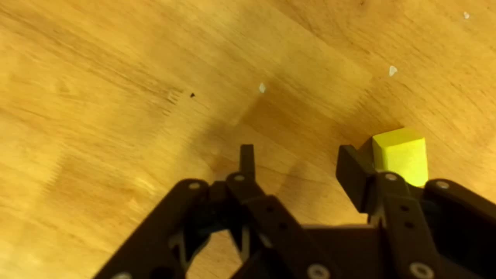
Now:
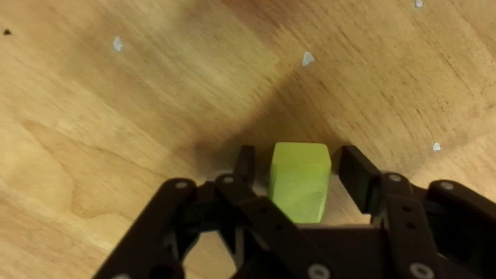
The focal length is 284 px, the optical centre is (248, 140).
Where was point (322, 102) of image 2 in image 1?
[408, 99]
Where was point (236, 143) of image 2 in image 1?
[348, 141]
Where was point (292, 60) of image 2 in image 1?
[382, 74]
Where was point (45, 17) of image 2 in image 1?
[215, 81]
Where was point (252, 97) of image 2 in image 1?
[356, 105]
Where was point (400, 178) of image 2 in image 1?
on the gripper
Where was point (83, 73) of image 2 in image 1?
[239, 112]
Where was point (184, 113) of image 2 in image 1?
[309, 126]
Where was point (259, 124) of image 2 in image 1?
[363, 124]
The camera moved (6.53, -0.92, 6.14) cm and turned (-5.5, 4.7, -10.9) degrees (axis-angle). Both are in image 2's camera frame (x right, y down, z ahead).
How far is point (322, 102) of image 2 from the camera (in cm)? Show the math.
Match in image 1: (408, 99)
Lens distortion: small
Without the rotation = (408, 99) rotated by (5.5, -4.7, 10.9) degrees = (388, 101)
Parallax in x = 388 − 322 = 66 px
Pixels from centre = 388 − 248 = 140 px
Depth = (focal length × move right − pixels from centre × move ahead) ÷ parallax = (284 × 6.53 − 140 × 6.14) ÷ 66 = (1854.52 − 859.6) ÷ 66 = 994.92 ÷ 66 = 15.1 cm
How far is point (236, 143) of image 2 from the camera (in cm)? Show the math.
Match in image 1: (348, 141)
Lens distortion: small
Without the rotation = (348, 141) rotated by (5.5, -4.7, 10.9) degrees = (323, 130)
Parallax in x = 323 − 236 = 87 px
Pixels from centre = 323 − 248 = 75 px
Depth = (focal length × move right − pixels from centre × move ahead) ÷ parallax = (284 × 6.53 − 75 × 6.14) ÷ 87 = (1854.52 − 460.5) ÷ 87 = 1394.02 ÷ 87 = 16.0 cm
